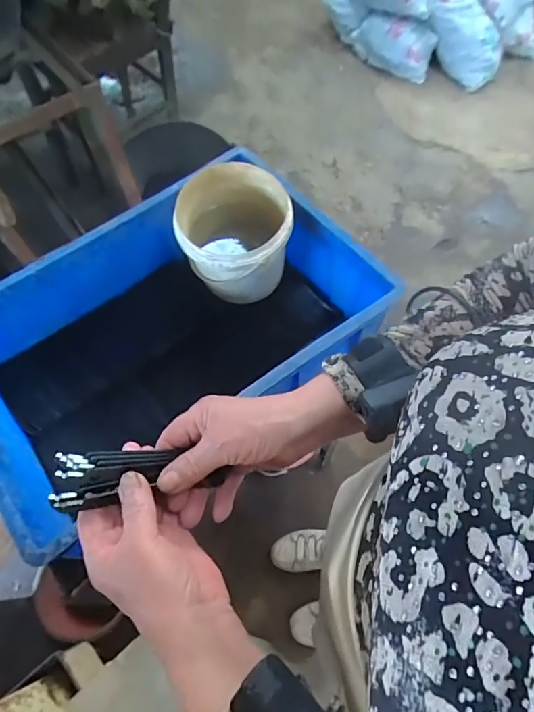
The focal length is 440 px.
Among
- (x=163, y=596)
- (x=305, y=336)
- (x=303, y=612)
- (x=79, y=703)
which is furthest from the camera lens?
(x=303, y=612)

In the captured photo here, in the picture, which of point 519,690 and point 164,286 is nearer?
point 519,690

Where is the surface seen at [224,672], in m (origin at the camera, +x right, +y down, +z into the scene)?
(-0.024, 0.180, 0.253)

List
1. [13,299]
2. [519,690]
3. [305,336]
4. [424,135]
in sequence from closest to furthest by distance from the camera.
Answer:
1. [519,690]
2. [13,299]
3. [305,336]
4. [424,135]

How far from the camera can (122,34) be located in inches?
53.04

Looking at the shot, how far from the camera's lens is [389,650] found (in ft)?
0.571

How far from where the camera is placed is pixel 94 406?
0.655m

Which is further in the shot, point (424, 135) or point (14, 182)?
point (424, 135)

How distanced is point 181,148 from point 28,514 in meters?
1.473

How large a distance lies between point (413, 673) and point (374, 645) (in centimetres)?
2.6

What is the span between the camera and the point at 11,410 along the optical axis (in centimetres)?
63.9

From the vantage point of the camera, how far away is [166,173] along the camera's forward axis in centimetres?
173.5

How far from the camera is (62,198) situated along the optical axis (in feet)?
4.682

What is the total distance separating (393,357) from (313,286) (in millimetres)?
419

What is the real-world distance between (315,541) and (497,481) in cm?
106.0

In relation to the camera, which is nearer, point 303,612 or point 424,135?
point 303,612

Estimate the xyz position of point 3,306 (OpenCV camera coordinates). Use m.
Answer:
(-0.362, -0.068, 0.610)

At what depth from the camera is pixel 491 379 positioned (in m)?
0.196

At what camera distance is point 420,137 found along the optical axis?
7.740 feet

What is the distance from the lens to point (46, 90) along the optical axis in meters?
1.770

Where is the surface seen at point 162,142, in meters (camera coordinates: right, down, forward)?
(-0.374, -0.764, 1.592)

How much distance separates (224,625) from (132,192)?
121.4 cm

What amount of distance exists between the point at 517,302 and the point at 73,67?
1212 mm
